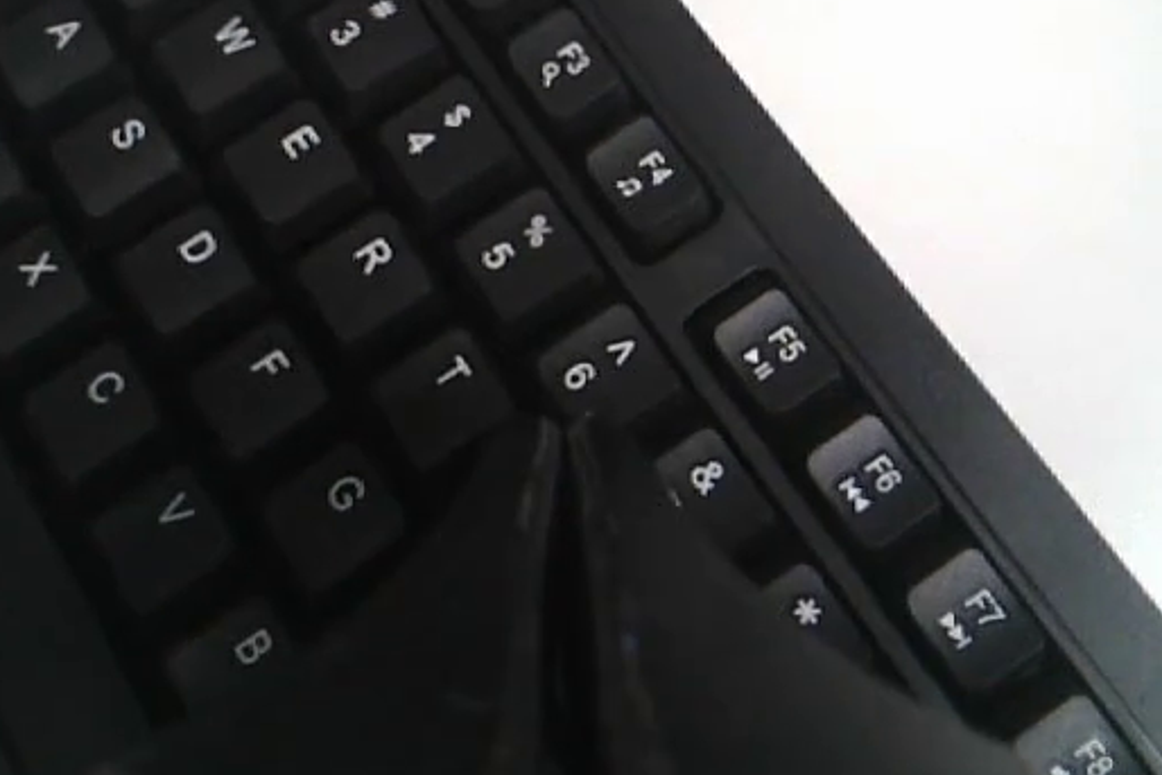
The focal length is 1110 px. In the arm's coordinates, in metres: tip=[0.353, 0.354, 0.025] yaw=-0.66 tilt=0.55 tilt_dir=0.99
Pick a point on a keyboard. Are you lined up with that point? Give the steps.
Keyboard: pixel (279, 199)
Spot straight below the gripper: (563, 542)
Offset right in the image: about -0.039 m
Offset up in the image: about 0.043 m
Image right, in the arm's axes = (cos(yaw), sin(yaw)) = (cos(-0.66), sin(-0.66)) = (0.790, -0.613)
Image up, in the arm's axes = (-sin(yaw), cos(yaw)) = (0.613, 0.790)
Move = offset right * image right + offset up * image up = -0.039 * (0.790, -0.613) + 0.043 * (0.613, 0.790) = (-0.004, 0.058) m
Goal = tip + move = (0.353, 0.354) + (-0.004, 0.058) = (0.349, 0.412) m
Distance to move = sqrt((-0.004)^2 + 0.058^2) = 0.058 m
Lined up (within 0.02 m)? 0.058 >= 0.02, so no
